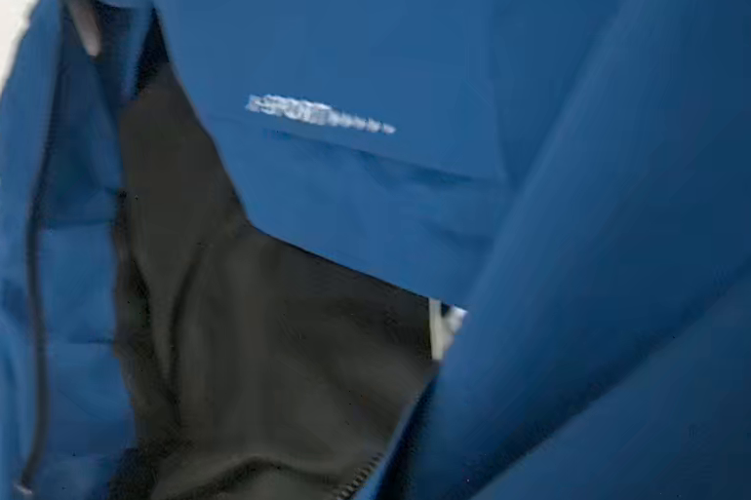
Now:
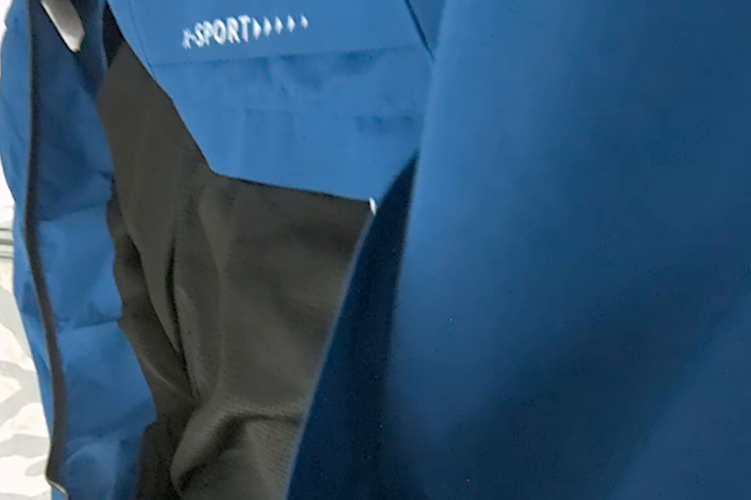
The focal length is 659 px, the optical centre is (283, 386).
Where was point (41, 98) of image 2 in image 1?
[61, 107]
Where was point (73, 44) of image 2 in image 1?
[91, 53]
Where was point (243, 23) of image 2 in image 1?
[320, 110]
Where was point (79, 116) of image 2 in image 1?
[93, 130]
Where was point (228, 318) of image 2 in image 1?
[260, 370]
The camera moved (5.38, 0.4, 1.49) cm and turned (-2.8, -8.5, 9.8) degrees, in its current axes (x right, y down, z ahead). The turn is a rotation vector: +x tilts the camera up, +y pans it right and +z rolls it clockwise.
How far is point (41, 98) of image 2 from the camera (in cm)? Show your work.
Match in image 1: (61, 107)
Lens distortion: small, but non-square pixels can throw off triangulation
Estimated depth: about 48.7 cm
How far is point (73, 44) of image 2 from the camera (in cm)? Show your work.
Match in image 1: (91, 53)
Lens distortion: small, but non-square pixels can throw off triangulation
Estimated depth: about 51.8 cm
